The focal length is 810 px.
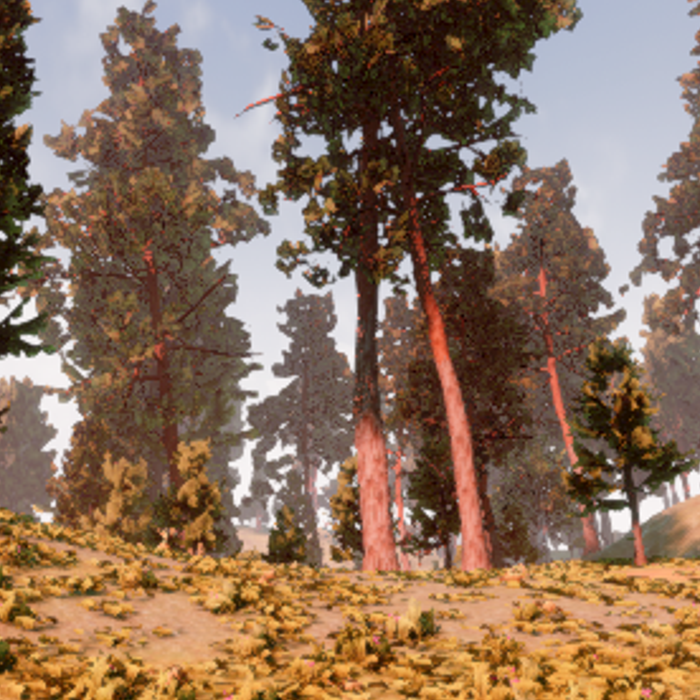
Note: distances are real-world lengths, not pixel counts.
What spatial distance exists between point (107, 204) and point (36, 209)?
37876 millimetres

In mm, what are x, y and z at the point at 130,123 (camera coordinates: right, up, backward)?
(-18969, 19144, -68960)

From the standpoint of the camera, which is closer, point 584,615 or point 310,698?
point 310,698

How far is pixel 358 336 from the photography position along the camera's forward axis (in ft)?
105

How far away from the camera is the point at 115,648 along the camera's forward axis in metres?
10.2

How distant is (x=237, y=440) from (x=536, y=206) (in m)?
34.1

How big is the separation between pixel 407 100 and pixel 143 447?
47.6 meters

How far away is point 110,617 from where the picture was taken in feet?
37.2

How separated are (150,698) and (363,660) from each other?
2949mm

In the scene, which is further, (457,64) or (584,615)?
(457,64)

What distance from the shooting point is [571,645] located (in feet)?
35.5

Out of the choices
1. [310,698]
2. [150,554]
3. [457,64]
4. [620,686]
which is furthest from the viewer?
[457,64]

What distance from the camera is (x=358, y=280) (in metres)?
33.1

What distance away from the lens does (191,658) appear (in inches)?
401

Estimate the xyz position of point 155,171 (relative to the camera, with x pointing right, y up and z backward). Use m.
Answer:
(-14.62, 13.09, -59.87)

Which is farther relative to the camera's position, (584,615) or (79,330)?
(79,330)

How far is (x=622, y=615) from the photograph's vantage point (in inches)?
510

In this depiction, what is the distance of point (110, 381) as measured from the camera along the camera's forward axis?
53.3 meters

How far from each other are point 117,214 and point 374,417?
132 feet

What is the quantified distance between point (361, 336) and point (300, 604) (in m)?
19.9

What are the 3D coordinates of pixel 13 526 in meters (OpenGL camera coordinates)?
(-6.67, -3.47, -15.33)

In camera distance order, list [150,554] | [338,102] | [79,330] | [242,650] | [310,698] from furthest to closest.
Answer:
[79,330] > [338,102] > [150,554] > [242,650] > [310,698]

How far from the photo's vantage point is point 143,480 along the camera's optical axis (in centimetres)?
5131
